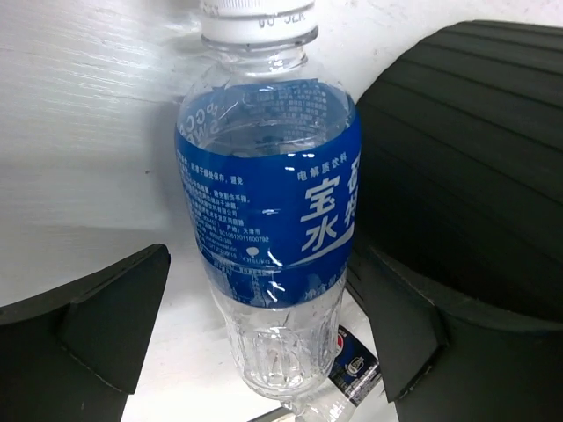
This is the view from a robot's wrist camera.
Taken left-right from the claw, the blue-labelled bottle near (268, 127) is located 0.4 cm right.
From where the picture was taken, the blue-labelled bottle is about 9.5 cm away.
